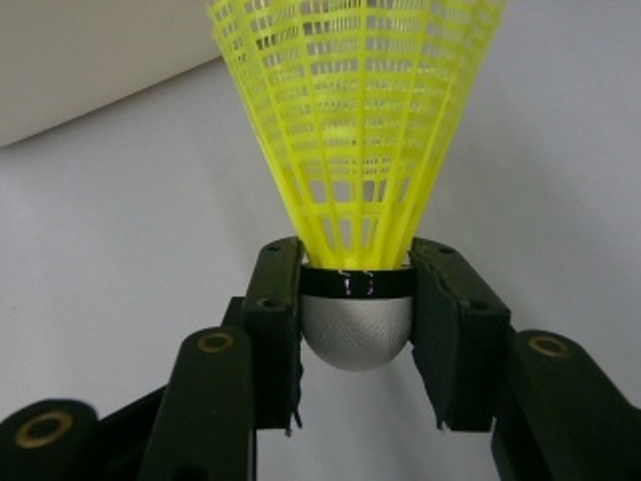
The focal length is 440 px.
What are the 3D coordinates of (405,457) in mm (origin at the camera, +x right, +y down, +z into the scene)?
(26, 67, 134)

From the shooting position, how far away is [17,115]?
0.528 ft

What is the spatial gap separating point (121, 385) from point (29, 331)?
0.04 m

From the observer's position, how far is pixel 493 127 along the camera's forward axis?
165 millimetres

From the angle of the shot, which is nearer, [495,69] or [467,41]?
[467,41]

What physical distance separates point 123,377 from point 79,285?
0.132 feet

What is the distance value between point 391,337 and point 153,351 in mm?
98

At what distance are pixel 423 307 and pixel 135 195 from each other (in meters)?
0.13

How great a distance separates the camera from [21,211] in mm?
175

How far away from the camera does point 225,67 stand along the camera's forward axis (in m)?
0.18

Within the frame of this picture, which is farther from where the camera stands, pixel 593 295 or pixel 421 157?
pixel 593 295

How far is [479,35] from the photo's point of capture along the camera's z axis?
0.252 ft

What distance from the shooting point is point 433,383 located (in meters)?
0.08

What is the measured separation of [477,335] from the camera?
0.07 m

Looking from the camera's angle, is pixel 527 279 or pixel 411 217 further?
pixel 527 279

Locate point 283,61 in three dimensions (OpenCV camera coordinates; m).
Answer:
(-0.006, -0.031, 0.076)

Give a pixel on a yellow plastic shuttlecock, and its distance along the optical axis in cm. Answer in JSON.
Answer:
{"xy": [359, 129], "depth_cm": 7.8}

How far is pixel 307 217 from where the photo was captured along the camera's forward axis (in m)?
0.09
